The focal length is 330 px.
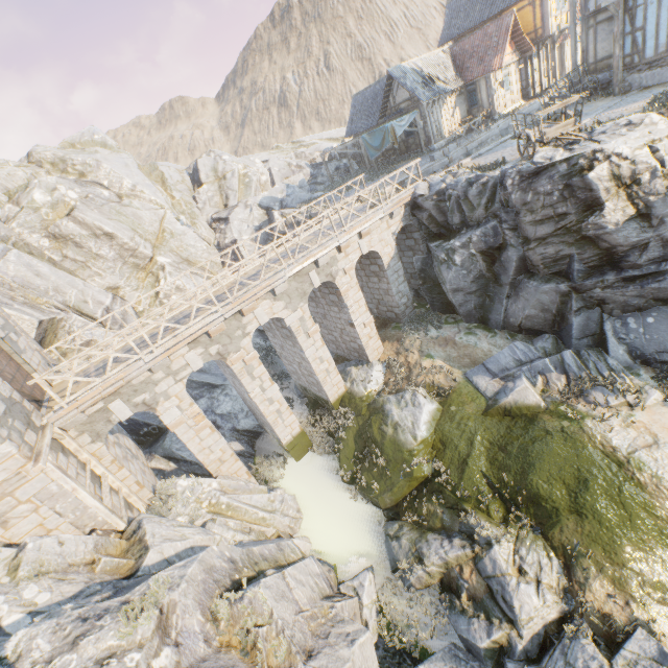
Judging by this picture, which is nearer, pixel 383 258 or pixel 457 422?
pixel 457 422

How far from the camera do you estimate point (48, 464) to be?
8352mm

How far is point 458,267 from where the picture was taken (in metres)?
15.8

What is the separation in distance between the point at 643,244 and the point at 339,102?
274ft

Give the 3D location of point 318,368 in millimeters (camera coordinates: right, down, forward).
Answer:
(-718, 1658, 15836)

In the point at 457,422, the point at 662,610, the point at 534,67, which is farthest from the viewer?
the point at 534,67

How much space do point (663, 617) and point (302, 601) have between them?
8.51 meters

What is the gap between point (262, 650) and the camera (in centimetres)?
649

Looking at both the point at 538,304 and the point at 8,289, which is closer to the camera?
the point at 538,304

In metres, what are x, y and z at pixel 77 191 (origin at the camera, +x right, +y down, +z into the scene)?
(-18.23, -10.14, 23.77)

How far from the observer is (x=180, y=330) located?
1168cm

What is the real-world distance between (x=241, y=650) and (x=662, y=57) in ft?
89.2

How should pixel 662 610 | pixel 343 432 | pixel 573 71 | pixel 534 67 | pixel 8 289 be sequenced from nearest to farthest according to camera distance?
pixel 662 610 < pixel 343 432 < pixel 8 289 < pixel 573 71 < pixel 534 67

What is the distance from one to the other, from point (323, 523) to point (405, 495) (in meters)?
3.49

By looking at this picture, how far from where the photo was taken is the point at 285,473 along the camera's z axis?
1586 cm

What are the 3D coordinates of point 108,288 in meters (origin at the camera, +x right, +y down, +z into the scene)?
(-15.40, -3.09, 22.77)

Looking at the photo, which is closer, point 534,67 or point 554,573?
point 554,573

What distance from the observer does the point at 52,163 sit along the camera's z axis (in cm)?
2572

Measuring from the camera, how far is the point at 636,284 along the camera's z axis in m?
12.1

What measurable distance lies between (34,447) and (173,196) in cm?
2743

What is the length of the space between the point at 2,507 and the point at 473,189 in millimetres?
18356

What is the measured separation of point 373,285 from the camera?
18.8 metres

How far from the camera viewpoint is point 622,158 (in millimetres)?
10641
